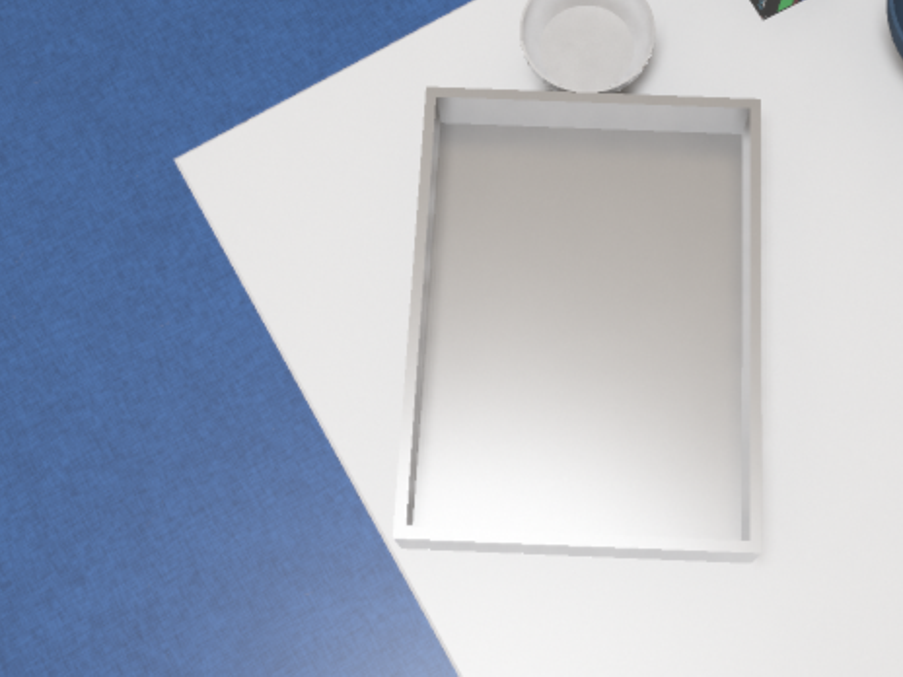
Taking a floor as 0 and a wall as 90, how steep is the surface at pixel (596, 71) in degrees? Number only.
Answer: 0
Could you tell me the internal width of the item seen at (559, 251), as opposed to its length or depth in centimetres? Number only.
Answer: 18.2
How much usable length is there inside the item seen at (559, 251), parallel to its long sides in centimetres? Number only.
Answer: 24.7
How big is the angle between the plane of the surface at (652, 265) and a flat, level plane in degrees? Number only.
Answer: 0
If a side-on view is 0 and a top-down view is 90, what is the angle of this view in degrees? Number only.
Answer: 75
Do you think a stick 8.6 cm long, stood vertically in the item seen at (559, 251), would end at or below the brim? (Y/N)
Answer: N
